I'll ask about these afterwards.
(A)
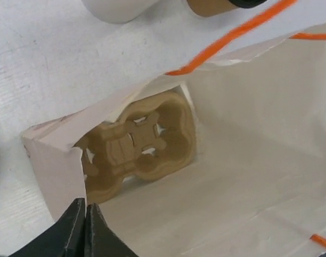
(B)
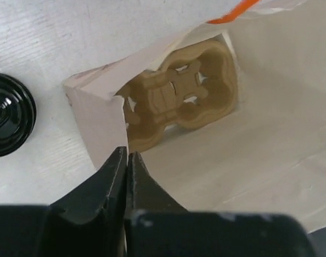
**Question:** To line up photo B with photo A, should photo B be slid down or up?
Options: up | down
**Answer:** down

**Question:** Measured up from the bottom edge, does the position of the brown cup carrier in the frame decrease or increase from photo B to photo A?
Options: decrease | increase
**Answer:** decrease

